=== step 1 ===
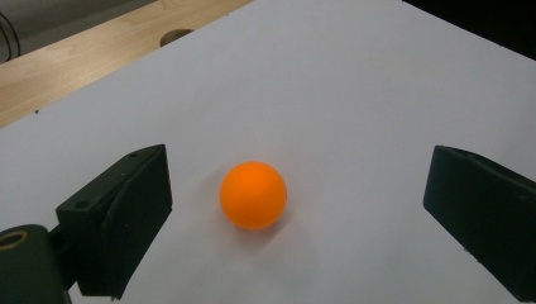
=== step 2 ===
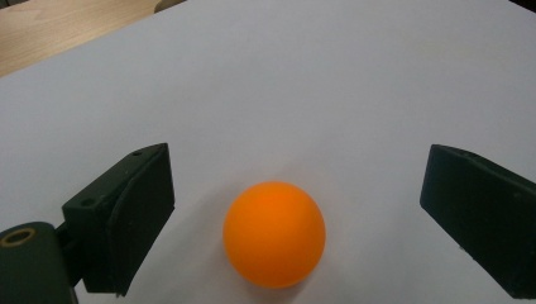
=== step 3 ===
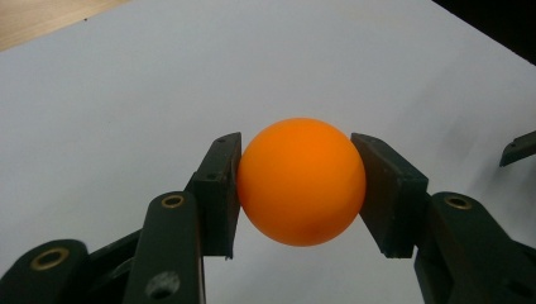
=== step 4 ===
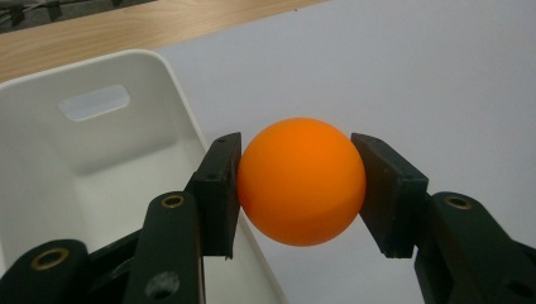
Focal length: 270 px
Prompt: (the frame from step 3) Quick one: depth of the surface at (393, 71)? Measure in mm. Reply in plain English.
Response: Roughly 314 mm from the viewpoint.

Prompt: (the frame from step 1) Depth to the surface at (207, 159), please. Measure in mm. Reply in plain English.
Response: I'd say 198 mm.

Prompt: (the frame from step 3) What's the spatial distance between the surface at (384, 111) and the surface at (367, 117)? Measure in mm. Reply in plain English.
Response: approx 22 mm

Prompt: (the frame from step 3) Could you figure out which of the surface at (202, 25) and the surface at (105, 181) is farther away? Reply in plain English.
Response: The surface at (202, 25) lies farther out.

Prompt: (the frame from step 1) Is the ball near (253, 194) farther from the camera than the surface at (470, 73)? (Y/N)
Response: N

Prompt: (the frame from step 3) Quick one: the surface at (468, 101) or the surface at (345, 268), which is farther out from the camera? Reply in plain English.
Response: The surface at (468, 101) sits farther back.

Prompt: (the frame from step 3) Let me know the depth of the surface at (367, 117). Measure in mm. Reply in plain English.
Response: About 276 mm.

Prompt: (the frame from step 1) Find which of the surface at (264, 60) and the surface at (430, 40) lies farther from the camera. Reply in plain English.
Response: The surface at (430, 40) is further away.

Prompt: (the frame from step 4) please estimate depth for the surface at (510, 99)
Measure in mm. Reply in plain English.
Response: I'd estimate 320 mm.

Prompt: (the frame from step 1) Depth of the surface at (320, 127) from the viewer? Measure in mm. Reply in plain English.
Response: Depth: 225 mm.

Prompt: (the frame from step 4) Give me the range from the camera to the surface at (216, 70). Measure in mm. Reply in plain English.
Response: That's 294 mm.

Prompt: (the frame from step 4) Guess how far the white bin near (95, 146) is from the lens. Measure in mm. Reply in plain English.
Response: 205 mm, roughly.

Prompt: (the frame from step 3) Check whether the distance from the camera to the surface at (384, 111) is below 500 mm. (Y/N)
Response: Y

